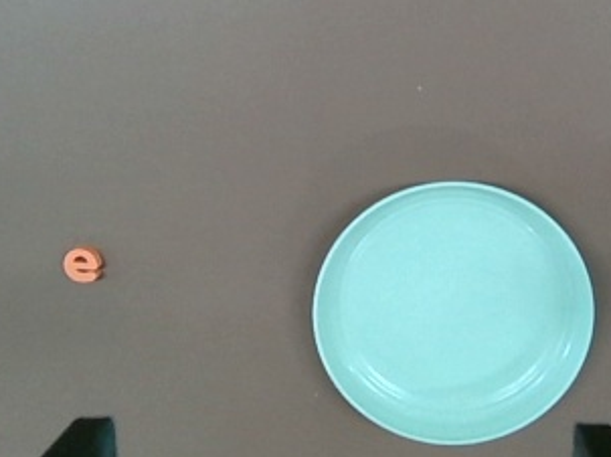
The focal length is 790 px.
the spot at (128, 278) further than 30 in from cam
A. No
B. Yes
A
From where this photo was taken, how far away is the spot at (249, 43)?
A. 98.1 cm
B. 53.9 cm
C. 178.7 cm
B
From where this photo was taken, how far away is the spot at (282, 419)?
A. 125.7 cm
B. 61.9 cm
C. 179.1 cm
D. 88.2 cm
B
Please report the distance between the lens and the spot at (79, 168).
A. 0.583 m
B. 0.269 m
A
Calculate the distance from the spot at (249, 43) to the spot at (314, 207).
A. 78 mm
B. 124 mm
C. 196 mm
B
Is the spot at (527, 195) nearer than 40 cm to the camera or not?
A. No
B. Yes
A
